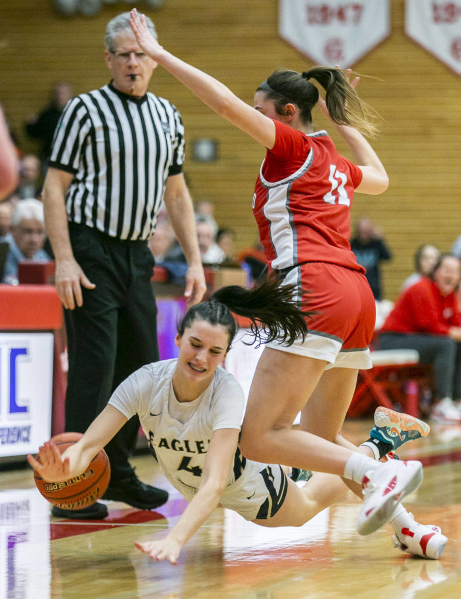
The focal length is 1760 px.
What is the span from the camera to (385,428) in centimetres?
665

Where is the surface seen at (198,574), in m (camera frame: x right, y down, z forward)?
(-0.11, 0.92, 5.89)

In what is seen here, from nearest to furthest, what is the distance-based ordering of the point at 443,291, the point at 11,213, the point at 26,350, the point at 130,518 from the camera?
the point at 130,518 < the point at 26,350 < the point at 11,213 < the point at 443,291

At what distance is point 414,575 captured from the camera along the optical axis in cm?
587

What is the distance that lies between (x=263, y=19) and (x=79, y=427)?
1950 centimetres

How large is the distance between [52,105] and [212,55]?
2.75 m

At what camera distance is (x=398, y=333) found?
1808 cm

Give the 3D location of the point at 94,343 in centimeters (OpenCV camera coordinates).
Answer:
(-61, 20, 791)

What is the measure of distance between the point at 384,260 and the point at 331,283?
18.7 metres

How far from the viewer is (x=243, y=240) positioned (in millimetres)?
26812

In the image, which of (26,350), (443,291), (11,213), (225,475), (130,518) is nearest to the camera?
(225,475)

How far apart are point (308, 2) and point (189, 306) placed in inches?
705

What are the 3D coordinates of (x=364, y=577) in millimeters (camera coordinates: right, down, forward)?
(443, 917, 5797)

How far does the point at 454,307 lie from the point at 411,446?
16.7 ft

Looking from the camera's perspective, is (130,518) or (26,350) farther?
(26,350)

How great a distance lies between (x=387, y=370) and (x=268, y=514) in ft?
38.8

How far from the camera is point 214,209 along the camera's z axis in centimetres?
2717

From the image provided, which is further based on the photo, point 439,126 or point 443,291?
point 439,126

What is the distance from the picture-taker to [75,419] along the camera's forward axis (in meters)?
7.91

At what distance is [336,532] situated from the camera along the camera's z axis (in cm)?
732

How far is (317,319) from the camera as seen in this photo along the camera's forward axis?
5.99 m

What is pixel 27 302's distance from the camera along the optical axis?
1090cm

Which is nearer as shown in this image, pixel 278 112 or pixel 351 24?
pixel 278 112
